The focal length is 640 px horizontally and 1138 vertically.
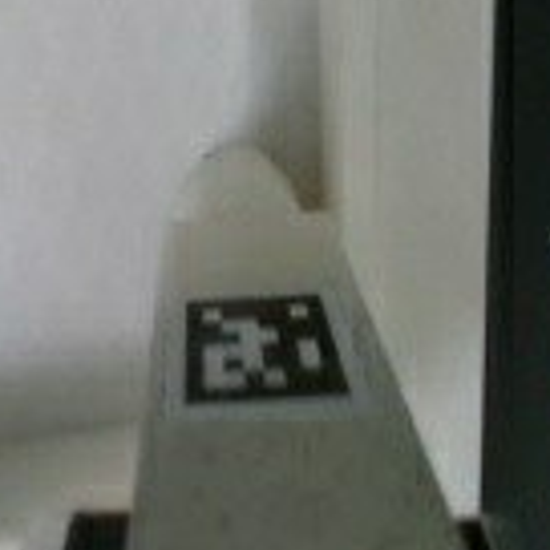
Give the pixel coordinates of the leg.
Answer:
(264, 382)

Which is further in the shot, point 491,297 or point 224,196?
point 491,297

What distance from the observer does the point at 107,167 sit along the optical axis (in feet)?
0.461

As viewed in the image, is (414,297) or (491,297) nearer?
(414,297)

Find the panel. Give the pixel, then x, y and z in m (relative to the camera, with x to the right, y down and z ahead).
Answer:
(14, 99), at (-0.057, -0.022, 0.135)

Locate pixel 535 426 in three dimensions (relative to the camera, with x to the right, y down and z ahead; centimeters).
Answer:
(6.5, 2.1, 16.6)

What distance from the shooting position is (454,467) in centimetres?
13.3

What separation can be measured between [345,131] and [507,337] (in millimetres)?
65

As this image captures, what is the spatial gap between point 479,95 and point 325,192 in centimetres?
3.5

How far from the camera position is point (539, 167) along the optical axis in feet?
0.506

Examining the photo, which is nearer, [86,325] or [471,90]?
[471,90]

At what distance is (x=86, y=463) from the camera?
143mm

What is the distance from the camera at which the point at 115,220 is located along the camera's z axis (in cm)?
14.3

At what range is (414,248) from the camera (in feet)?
0.406

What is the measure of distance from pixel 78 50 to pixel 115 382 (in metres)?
0.045

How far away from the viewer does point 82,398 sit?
14.9 cm

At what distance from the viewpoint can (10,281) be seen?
0.142 meters

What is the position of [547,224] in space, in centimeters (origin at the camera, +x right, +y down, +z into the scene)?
(6.4, -0.7, 15.7)

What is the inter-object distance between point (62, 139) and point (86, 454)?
41 mm
